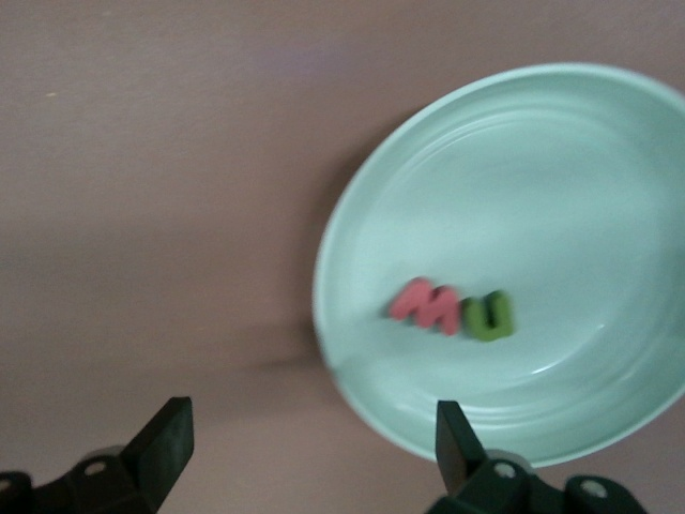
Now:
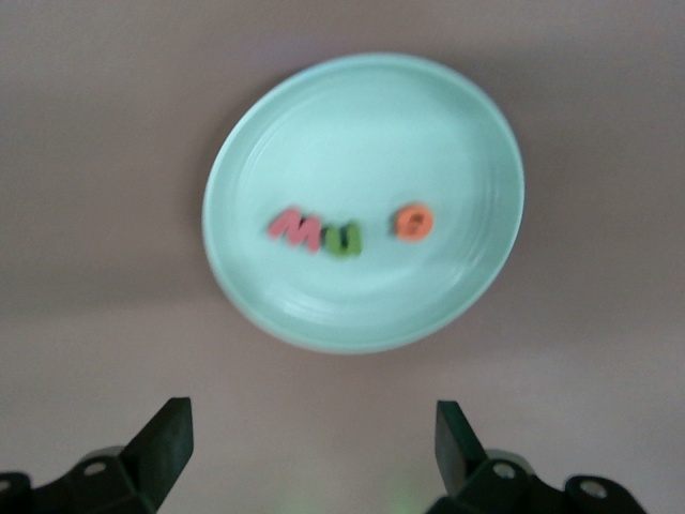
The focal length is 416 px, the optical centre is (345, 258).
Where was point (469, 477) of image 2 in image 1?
on the gripper
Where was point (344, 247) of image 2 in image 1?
[490, 324]
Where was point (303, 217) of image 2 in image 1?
[435, 291]
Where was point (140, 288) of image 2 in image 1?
[232, 390]
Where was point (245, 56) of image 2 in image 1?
[361, 97]
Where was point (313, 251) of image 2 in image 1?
[449, 332]
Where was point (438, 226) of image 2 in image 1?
[615, 291]
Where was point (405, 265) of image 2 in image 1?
[570, 346]
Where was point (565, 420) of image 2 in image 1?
out of view
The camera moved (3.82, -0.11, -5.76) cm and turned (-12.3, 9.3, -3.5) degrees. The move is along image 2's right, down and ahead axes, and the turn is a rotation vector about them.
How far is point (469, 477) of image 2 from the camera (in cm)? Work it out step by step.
Same point in image 1: it moves with the camera, so can't triangulate
Depth ≈ 11.1 cm
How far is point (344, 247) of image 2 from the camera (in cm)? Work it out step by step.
Same point in image 1: (490, 324)
Lens distortion: small
Corrected for the turn = (490, 324) rotated by (12.3, -9.3, 3.5) degrees = (415, 239)
Disparity in x = 415 - 344 = 71 px
Pixels from centre = 415 - 345 = 70 px
Depth = (focal length * move right - pixels from centre * move ahead) / disparity = (416 * 3.82 - 70 * (-5.76)) / 71 = (1589.12 - (-403.2)) / 71 = 1992.32 / 71 = 28.1 cm
